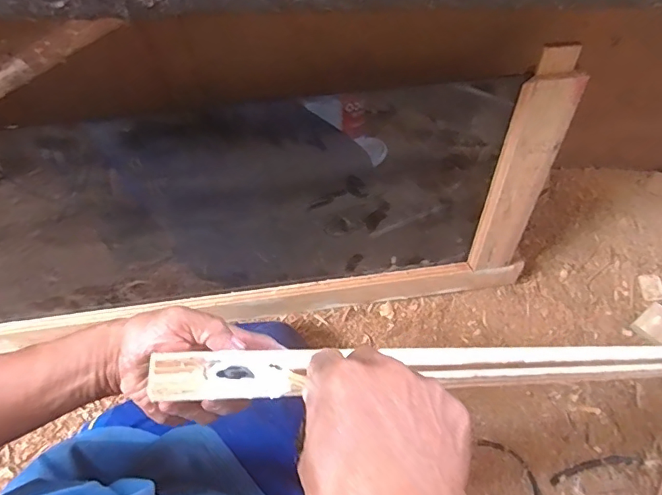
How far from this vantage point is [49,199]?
118.1cm

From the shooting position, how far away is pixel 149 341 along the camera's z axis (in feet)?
1.22

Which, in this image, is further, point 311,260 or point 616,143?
point 616,143

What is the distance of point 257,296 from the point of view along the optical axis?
777 millimetres

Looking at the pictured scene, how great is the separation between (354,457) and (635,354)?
1.453 feet

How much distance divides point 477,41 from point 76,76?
49.2 cm

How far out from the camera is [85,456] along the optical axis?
0.47 metres

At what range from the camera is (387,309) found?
33.16 inches

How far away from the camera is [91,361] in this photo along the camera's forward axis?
15.24 inches

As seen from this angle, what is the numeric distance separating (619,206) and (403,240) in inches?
19.24

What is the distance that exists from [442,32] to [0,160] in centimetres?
124.2

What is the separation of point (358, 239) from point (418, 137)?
7.64 inches

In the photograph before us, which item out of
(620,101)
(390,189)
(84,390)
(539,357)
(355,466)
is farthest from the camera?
(620,101)

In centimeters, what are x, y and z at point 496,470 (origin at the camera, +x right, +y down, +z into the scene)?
(25.5, 34.5, 72.8)

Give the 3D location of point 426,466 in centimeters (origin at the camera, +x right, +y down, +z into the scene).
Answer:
(4.6, 10.6, 22.8)

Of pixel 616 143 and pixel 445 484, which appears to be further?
pixel 616 143

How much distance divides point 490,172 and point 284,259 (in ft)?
1.06

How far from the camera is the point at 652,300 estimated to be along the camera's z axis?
2.796ft

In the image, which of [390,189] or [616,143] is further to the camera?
[616,143]

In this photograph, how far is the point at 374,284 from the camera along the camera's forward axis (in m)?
0.79

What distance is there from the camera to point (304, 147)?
567 mm

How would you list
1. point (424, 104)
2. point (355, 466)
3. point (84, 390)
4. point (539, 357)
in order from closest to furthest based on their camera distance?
point (355, 466)
point (84, 390)
point (539, 357)
point (424, 104)

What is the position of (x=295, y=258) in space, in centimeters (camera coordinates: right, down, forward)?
(-5.4, 1.7, 72.5)
